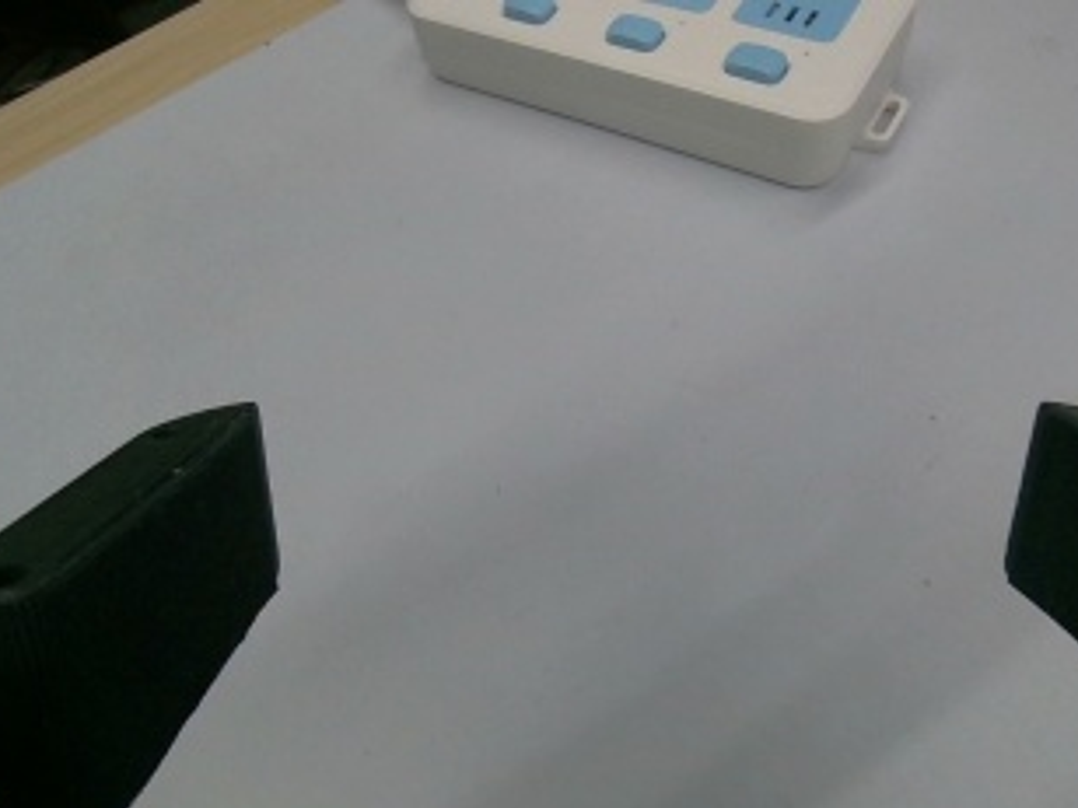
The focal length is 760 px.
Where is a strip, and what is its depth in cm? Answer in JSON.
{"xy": [684, 68], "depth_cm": 23.4}
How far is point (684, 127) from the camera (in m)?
0.245
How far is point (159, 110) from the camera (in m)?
0.314
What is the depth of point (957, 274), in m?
0.219
